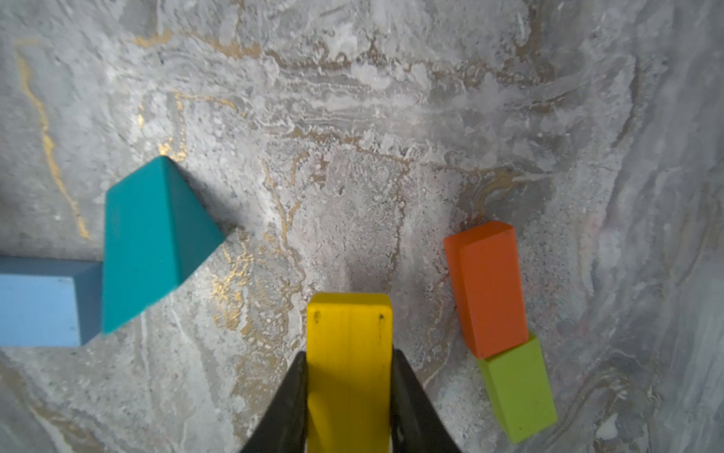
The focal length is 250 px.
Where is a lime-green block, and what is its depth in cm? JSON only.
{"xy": [514, 372], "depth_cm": 13.4}
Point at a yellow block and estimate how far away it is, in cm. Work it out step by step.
Pixel: (348, 319)
Edge pixels: (308, 372), (390, 373)
Span in the image = √((390 - 308)² + (373 - 372)²) = 82 px
Physical span ≈ 2.7 cm
Distance = focal length · physical span / span in the image = 250 · 2.7 / 82 = 8.2 cm
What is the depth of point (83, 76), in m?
0.093
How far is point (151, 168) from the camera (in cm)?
9.9
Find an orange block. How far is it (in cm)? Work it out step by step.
Pixel: (481, 250)
Edge pixels: (477, 227), (501, 351)
Span in the image = √((501 - 477)² + (351 - 227)²) = 126 px
Physical span ≈ 6.1 cm
Distance = focal length · physical span / span in the image = 250 · 6.1 / 126 = 12.1 cm
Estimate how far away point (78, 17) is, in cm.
8.9
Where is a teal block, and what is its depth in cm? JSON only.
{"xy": [162, 231], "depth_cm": 8.5}
